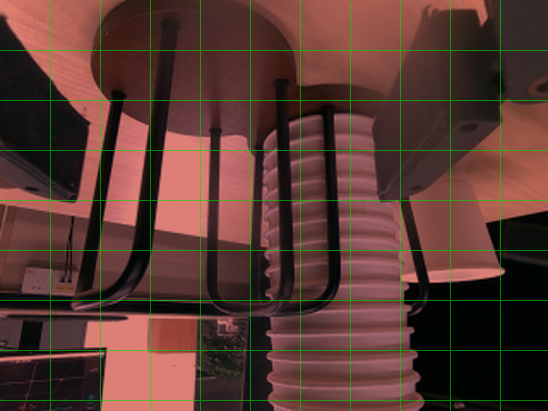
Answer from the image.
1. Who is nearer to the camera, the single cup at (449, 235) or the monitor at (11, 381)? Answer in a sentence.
Of the single cup at (449, 235) and the monitor at (11, 381), the lower depth value goes to the single cup.
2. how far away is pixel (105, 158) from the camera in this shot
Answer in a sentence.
The distance from the camera to pixel (105, 158) is 7.3in.
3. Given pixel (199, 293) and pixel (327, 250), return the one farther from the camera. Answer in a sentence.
Out of pixel (199, 293) and pixel (327, 250), the one further from the camera is pixel (199, 293).
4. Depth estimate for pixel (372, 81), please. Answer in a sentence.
In camera coordinates, pixel (372, 81) has a depth of 8.6in.
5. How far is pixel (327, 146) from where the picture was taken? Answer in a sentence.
In camera coordinates, pixel (327, 146) has a depth of 8.3in.
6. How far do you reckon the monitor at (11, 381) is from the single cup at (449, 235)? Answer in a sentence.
Going straight from the monitor at (11, 381) to the single cup at (449, 235) covers 67.7in.
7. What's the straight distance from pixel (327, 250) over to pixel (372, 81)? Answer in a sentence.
The segment joining pixel (327, 250) and pixel (372, 81) has a length of 4.1in.
